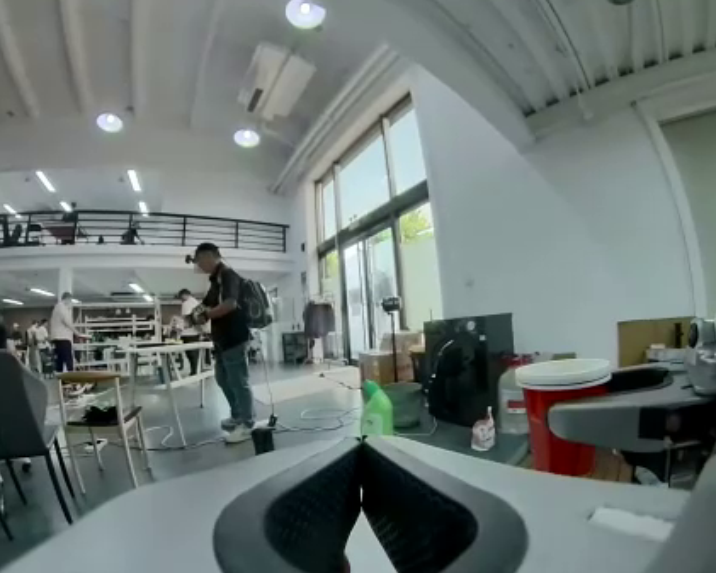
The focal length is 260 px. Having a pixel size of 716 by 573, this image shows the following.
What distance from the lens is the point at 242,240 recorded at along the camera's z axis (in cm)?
611.7

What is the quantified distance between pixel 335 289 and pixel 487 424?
433.1cm

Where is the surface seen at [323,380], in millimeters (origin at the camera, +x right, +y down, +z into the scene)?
(-536, 1458, 3826)

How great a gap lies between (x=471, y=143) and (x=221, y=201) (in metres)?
5.810

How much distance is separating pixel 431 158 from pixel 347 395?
3.096 m

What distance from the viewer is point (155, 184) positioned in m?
5.081

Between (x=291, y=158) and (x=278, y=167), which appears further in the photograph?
(x=278, y=167)

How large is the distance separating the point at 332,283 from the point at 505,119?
4.422m

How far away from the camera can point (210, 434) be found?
1.789 m

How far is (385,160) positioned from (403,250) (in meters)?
1.632

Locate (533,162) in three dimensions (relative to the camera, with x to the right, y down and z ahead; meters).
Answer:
(1.599, -1.171, 1.993)

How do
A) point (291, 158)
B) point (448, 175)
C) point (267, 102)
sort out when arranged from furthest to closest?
point (291, 158)
point (267, 102)
point (448, 175)

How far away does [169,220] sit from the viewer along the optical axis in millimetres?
5233

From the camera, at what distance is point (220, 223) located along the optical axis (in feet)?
19.240

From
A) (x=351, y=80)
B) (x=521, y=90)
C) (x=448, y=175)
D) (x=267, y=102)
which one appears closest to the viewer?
(x=521, y=90)

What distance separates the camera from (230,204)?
6056 millimetres

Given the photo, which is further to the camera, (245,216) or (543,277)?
(245,216)

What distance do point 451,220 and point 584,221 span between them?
4.523 feet

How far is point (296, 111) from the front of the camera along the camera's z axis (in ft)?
16.488

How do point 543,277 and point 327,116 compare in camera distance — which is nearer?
point 543,277

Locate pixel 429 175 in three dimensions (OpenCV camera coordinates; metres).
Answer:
(0.882, -1.390, 3.038)

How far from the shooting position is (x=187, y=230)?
17.797ft

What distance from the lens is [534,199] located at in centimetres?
201.5
